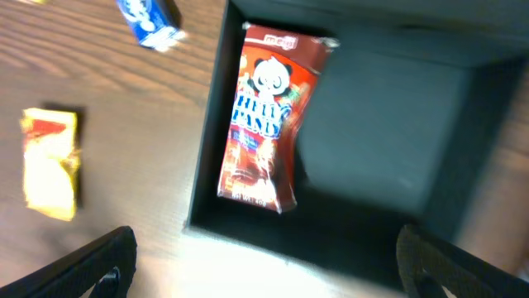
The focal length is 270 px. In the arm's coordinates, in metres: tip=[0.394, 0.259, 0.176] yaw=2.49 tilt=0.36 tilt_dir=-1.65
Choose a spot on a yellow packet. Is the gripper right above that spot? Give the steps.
Yellow packet: pixel (52, 161)
Going straight down, the gripper lands at: (299, 161)
Offset right in the picture ≈ -0.279 m
Offset up in the picture ≈ -0.008 m
Picture right, in the arm's axes = (cos(yaw), sin(yaw)) = (cos(2.49), sin(2.49)) = (-0.795, 0.606)
Picture up, in the arm's axes = (-sin(yaw), cos(yaw)) = (-0.606, -0.795)
Move = offset right × picture right + offset up × picture up = -0.279 × (-0.795, 0.606) + (-0.008) × (-0.606, -0.795) = (0.227, -0.163) m
New position = tip + move = (0.394, 0.259) + (0.227, -0.163) = (0.621, 0.096) m
Length of the move = √(0.227² + (-0.163)²) = 0.279 m
Lined up (within 0.02 m)? 0.279 ≥ 0.02, so no
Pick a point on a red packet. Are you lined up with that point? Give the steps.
Red packet: pixel (283, 56)
Going straight down, the gripper lands at: (299, 161)
Offset right in the picture ≈ -0.008 m
Offset up in the picture ≈ 0.090 m
Picture right, in the arm's axes = (cos(yaw), sin(yaw)) = (cos(2.49), sin(2.49)) = (-0.795, 0.606)
Picture up, in the arm's axes = (-sin(yaw), cos(yaw)) = (-0.606, -0.795)
Move = offset right × picture right + offset up × picture up = -0.008 × (-0.795, 0.606) + 0.090 × (-0.606, -0.795) = (-0.048, -0.076) m
New position = tip + move = (0.394, 0.259) + (-0.048, -0.076) = (0.346, 0.183) m
Length of the move = √((-0.048)² + (-0.076)²) = 0.090 m
Lined up (within 0.02 m)? 0.090 ≥ 0.02, so no
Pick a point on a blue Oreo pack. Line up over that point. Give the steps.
Blue Oreo pack: pixel (154, 31)
Going straight down, the gripper lands at: (299, 161)
Offset right in the picture ≈ -0.139 m
Offset up in the picture ≈ 0.126 m
Picture right, in the arm's axes = (cos(yaw), sin(yaw)) = (cos(2.49), sin(2.49)) = (-0.795, 0.606)
Picture up, in the arm's axes = (-sin(yaw), cos(yaw)) = (-0.606, -0.795)
Move = offset right × picture right + offset up × picture up = -0.139 × (-0.795, 0.606) + 0.126 × (-0.606, -0.795) = (0.034, -0.184) m
New position = tip + move = (0.394, 0.259) + (0.034, -0.184) = (0.428, 0.075) m
Length of the move = √(0.034² + (-0.184)²) = 0.187 m
Already lined up (within 0.02 m)? 0.187 ≥ 0.02, so no
